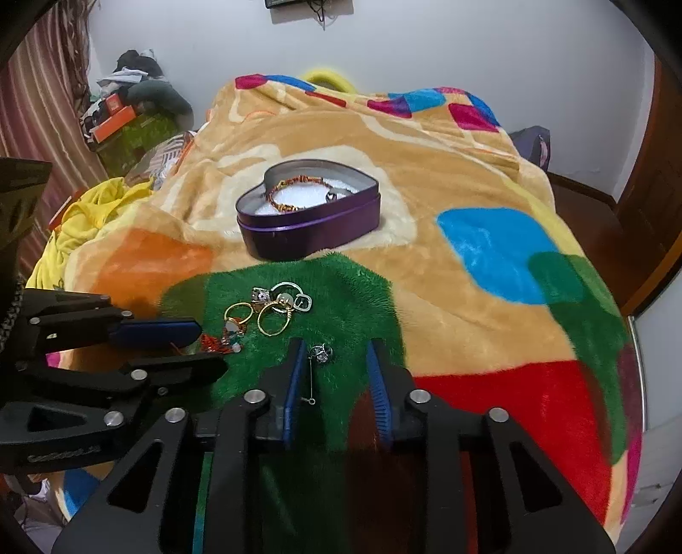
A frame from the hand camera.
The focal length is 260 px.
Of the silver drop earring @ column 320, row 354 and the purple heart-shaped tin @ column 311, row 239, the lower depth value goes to the silver drop earring.
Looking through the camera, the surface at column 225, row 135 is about 47 cm away.
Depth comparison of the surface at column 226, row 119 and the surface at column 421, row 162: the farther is the surface at column 226, row 119.
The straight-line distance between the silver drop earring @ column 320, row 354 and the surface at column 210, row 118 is 72 cm.
